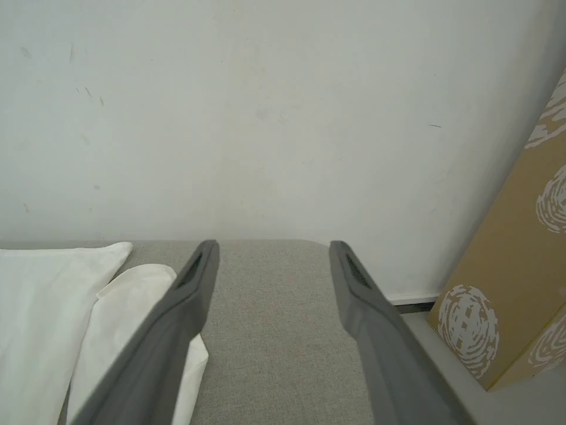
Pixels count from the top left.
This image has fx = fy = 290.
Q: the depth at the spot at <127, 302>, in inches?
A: The spot at <127, 302> sits about 12.4 in away.
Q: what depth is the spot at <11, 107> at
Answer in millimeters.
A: Estimated at 411 mm.
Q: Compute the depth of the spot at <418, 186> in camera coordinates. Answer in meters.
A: Looks like 0.692 m.
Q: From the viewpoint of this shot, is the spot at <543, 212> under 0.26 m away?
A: nope
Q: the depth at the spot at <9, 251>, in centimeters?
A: Approximately 37.0 cm.
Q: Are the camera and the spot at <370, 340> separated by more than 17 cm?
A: nope
